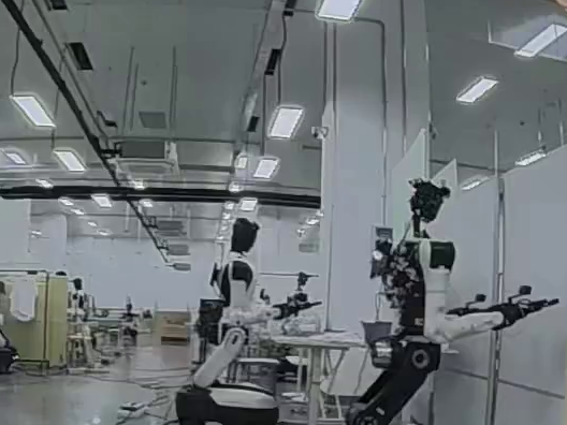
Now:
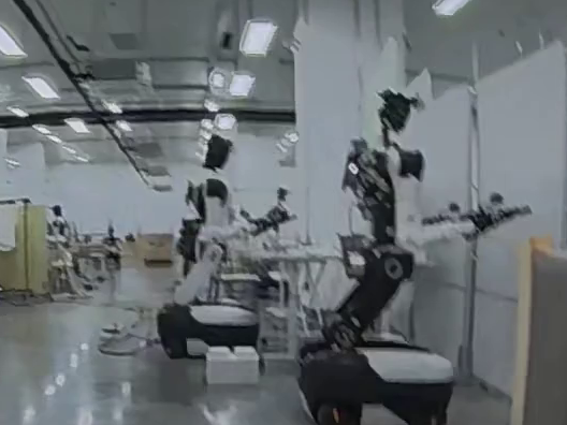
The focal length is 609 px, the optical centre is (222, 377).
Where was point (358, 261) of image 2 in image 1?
[384, 350]
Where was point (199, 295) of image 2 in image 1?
[218, 377]
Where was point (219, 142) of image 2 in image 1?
[245, 225]
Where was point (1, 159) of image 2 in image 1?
[25, 228]
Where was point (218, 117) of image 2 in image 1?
[241, 199]
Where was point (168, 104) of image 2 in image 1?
[192, 184]
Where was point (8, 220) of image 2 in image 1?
[28, 290]
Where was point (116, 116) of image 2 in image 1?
[140, 193]
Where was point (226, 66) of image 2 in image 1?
[251, 149]
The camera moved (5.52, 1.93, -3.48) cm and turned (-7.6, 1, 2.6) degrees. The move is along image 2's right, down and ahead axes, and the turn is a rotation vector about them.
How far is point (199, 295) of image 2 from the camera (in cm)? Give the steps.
Same point in image 1: (218, 377)
Lens distortion: small
Without the rotation = (218, 377) rotated by (7.6, -1, -2.6) degrees = (205, 296)
Shift in x = 205 − 199 = 6 px, too small to triangulate
Depth ≈ 430.7 cm
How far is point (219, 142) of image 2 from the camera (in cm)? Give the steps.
Same point in image 1: (245, 225)
Lens distortion: too large to triangulate
Depth ≈ 411.2 cm
